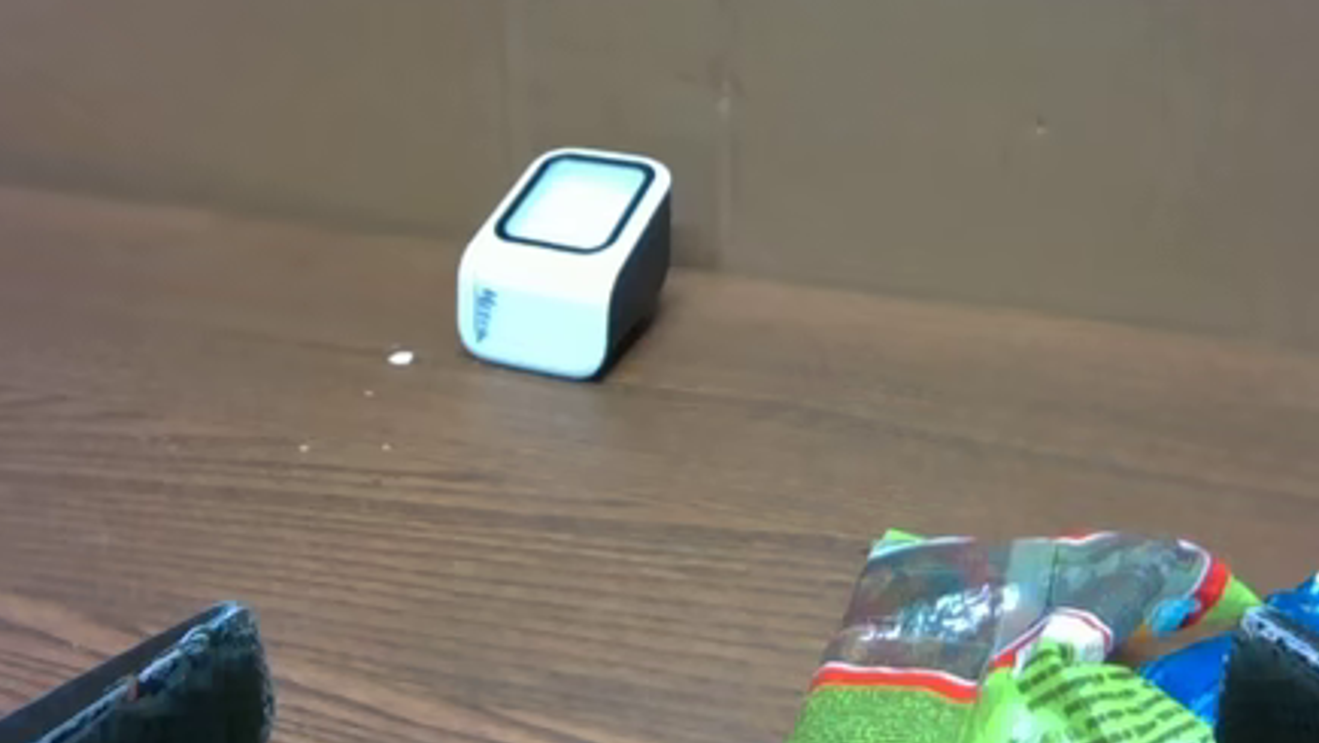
To fit around the scanner @ 565,265, the fingers should spread 11.0 cm.
Measured point to point, the green packet @ 1050,699 and the scanner @ 565,265 are 33.1 cm apart.
Relative to the camera, the green packet @ 1050,699 sits at a depth of 24.5 cm.
Relative to the camera, the scanner @ 565,265 sits at a depth of 50.6 cm.
